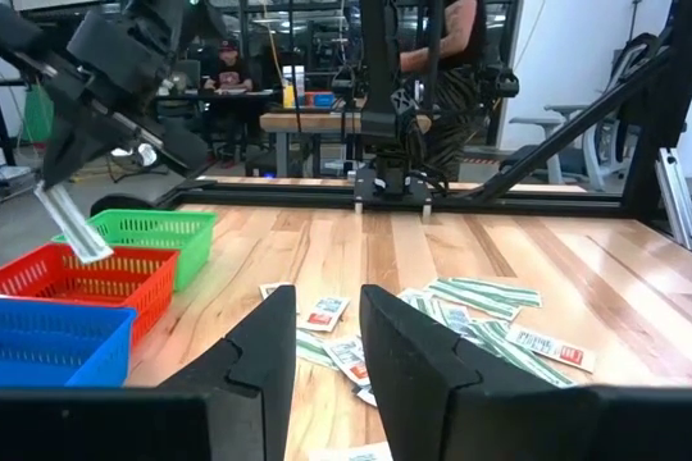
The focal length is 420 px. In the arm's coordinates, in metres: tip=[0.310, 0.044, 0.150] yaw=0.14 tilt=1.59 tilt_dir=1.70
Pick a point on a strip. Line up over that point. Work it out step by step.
Strip: pixel (73, 229)
Where the gripper would land: below the picture
Error right in the picture ≈ -0.188 m
Error up in the picture ≈ 0.218 m
Picture right, in the arm's axes = (cos(yaw), sin(yaw)) = (cos(0.14), sin(0.14)) = (0.990, 0.140)
Picture up, in the arm's axes = (-sin(yaw), cos(yaw)) = (-0.140, 0.990)
Move = error right × picture right + error up × picture up = -0.188 × (0.990, 0.140) + 0.218 × (-0.140, 0.990) = (-0.217, 0.189) m
Target = tip + move = (0.310, 0.044) + (-0.217, 0.189) = (0.093, 0.233) m
Distance to move = √((-0.217)² + 0.189²) = 0.288 m
Lined up before moving (within 0.02 m)? 0.288 ≥ 0.02, so no
